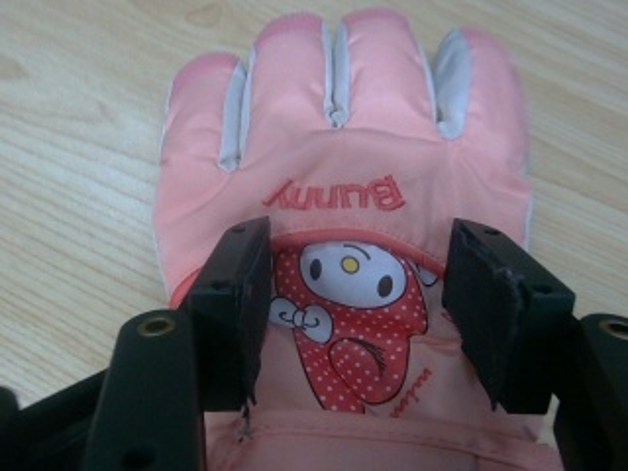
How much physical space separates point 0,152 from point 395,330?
132mm

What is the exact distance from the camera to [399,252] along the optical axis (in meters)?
0.10

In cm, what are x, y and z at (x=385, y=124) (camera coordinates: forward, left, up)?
(11.0, -1.9, 2.9)

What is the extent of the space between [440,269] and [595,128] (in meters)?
0.12

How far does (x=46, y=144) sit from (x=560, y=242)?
0.18m

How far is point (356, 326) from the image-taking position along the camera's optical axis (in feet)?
0.31

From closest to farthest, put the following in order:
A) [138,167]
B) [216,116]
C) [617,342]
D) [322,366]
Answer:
1. [617,342]
2. [322,366]
3. [216,116]
4. [138,167]

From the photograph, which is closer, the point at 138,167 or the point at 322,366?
the point at 322,366

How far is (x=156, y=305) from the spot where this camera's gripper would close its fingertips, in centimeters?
5.7

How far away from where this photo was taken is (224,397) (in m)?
0.07

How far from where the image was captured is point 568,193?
0.515ft

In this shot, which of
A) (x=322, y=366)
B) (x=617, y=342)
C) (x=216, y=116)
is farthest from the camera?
(x=216, y=116)

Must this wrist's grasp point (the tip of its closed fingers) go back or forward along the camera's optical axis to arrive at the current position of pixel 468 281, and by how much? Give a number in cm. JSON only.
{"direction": "back", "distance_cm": 2.4}

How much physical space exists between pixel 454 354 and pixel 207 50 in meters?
0.14

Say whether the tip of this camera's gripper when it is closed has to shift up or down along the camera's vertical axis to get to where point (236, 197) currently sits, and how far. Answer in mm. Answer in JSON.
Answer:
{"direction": "up", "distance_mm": 18}

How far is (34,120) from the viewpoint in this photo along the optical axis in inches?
5.50

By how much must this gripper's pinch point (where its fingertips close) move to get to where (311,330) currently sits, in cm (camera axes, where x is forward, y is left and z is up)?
(-1.7, 1.0, -1.3)

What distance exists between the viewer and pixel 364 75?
0.389 ft

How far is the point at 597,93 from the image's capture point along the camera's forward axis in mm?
178

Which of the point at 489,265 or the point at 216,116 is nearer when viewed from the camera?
the point at 489,265

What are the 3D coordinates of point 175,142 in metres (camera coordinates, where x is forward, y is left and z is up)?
(0.109, 0.035, 0.024)

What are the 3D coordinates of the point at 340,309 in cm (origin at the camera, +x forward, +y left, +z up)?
(9.7, -0.6, -1.7)

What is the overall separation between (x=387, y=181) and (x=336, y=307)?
3.3 centimetres

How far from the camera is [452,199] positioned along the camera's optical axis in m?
0.11

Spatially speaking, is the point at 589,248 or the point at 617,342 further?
the point at 589,248

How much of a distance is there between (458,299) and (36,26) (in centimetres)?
17.1

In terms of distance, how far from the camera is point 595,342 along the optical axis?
0.205 ft
